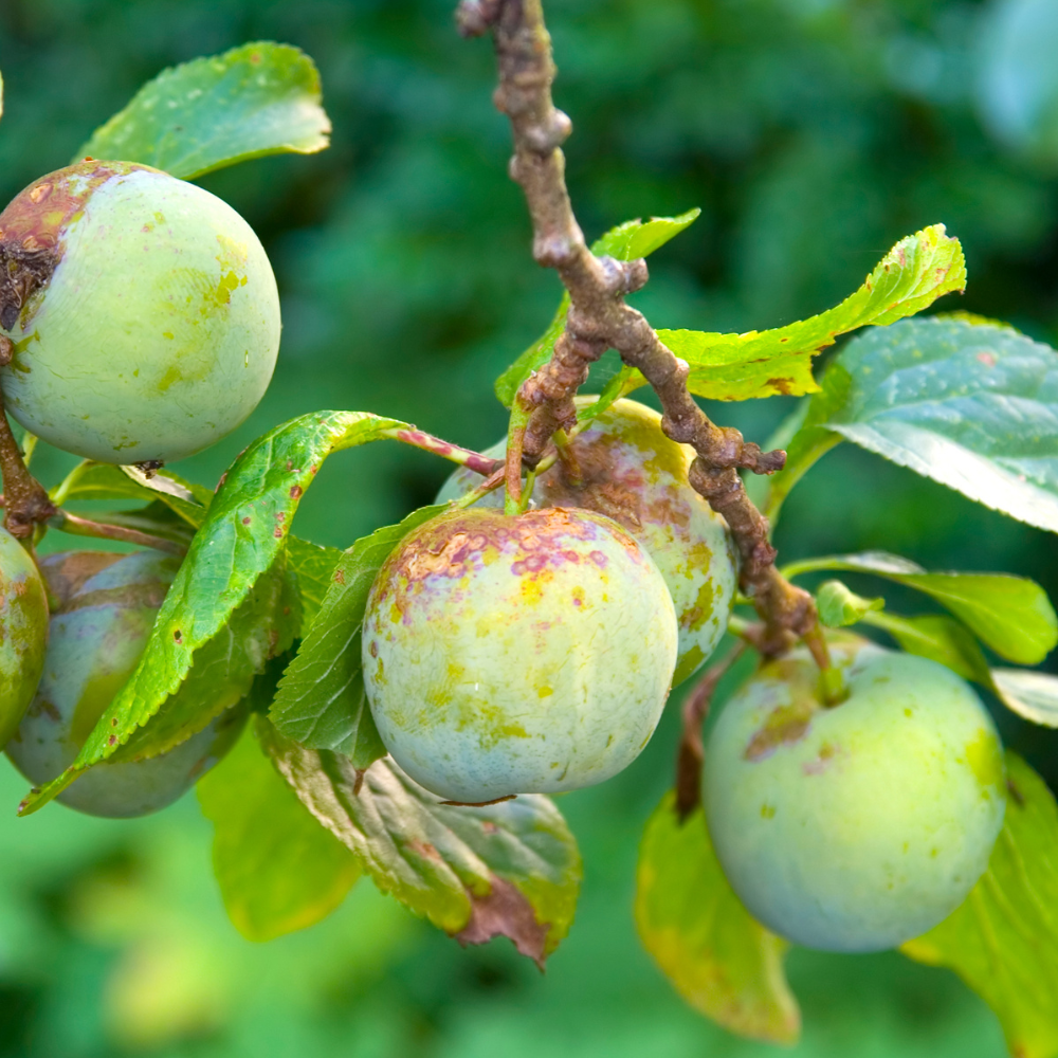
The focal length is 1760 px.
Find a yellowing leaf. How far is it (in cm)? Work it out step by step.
Pixel: (710, 933)
Endpoints: (649, 821), (771, 1041)
Apparent span = √((771 - 649)² + (1041 - 821)²) = 252 px
Real span ≈ 3.9 cm
Distance = focal length × real span / apparent span = 1760 × 3.9 / 252 = 27.2 cm
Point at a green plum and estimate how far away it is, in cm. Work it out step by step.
Pixel: (855, 798)
Endpoints: (739, 893), (976, 696)
Apparent span = √((976 - 739)² + (893 - 696)²) = 308 px
Real span ≈ 4.1 cm
Distance = focal length × real span / apparent span = 1760 × 4.1 / 308 = 23.4 cm
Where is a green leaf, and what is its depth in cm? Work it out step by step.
Pixel: (222, 567)
Endpoints: (29, 812), (333, 412)
Apparent span = √((333 - 29)² + (812 - 412)²) = 502 px
Real span ≈ 5.5 cm
Distance = focal length × real span / apparent span = 1760 × 5.5 / 502 = 19.3 cm
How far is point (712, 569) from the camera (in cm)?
21.2
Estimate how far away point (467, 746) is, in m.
0.19
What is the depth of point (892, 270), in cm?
19.7
